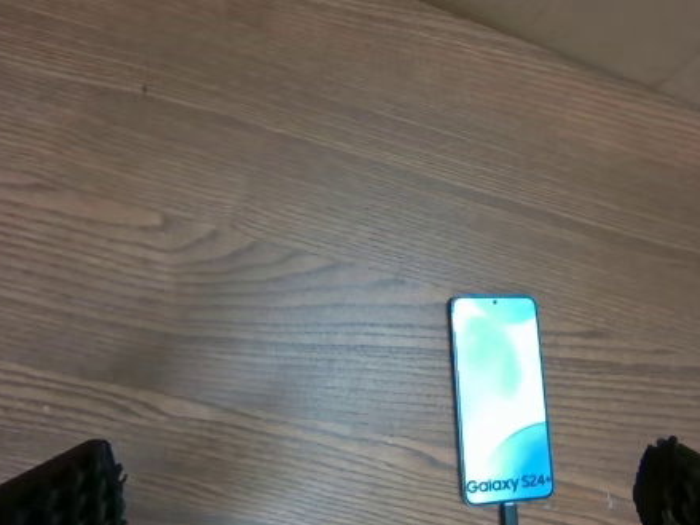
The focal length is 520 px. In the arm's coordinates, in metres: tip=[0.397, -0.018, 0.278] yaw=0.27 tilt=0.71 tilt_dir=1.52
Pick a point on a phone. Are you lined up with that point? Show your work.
Phone: at (504, 444)
Going straight down, the gripper lands at: (260, 416)
Offset right in the image ≈ 0.184 m
Offset up in the image ≈ -0.020 m
Image right, in the arm's axes = (cos(yaw), sin(yaw)) = (cos(0.27), sin(0.27)) = (0.964, 0.267)
Image up, in the arm's axes = (-sin(yaw), cos(yaw)) = (-0.267, 0.964)
Move = offset right × image right + offset up × image up = 0.184 × (0.964, 0.267) + (-0.020) × (-0.267, 0.964) = (0.183, 0.030) m
Goal = tip + move = (0.397, -0.018) + (0.183, 0.030) = (0.580, 0.012) m
Distance to move = √(0.183² + 0.030²) = 0.185 m
Lined up (within 0.02 m)? 0.185 ≥ 0.02, so no
